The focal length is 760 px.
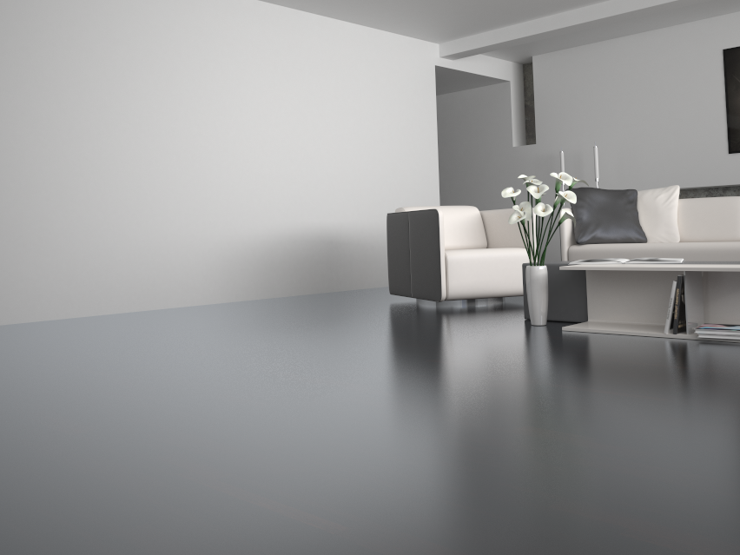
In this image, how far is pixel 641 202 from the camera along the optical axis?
19.5ft

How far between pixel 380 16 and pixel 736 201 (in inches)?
132

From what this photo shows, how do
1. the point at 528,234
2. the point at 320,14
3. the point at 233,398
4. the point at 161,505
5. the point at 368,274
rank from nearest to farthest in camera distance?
the point at 161,505 → the point at 233,398 → the point at 528,234 → the point at 320,14 → the point at 368,274

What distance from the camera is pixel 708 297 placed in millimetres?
3657

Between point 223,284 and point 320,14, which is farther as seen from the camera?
point 320,14

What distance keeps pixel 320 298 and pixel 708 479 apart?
4.79m

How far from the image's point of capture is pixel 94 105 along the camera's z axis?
5.20m

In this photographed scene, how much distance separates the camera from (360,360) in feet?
10.2

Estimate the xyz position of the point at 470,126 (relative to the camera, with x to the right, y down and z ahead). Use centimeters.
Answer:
(124, -186, 933)

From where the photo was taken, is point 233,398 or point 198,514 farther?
point 233,398

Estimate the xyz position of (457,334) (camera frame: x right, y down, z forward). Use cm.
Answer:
(43, 28, 380)

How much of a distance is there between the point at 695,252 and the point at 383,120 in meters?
3.25

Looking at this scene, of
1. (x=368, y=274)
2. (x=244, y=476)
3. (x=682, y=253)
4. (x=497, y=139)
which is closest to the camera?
(x=244, y=476)

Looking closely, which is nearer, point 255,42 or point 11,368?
point 11,368

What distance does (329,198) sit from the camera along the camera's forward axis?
269 inches

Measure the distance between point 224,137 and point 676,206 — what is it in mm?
3524

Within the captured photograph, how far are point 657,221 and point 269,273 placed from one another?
3075 millimetres

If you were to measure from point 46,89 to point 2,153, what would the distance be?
53 centimetres

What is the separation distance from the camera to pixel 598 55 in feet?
26.6

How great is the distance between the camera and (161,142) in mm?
5587

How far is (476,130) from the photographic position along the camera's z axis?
9.28 metres

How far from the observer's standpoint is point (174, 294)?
571 centimetres

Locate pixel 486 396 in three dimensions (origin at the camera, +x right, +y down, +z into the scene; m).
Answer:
(0.35, 0.36, 2.38)
